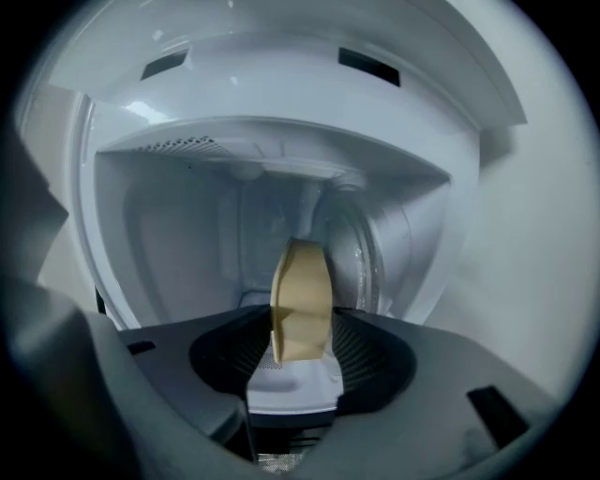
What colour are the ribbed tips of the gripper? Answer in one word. Black
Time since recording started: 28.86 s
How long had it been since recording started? 28.86 seconds
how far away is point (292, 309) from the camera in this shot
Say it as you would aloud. ten centimetres
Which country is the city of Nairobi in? Kenya
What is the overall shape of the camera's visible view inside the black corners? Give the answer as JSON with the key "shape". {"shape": "round"}
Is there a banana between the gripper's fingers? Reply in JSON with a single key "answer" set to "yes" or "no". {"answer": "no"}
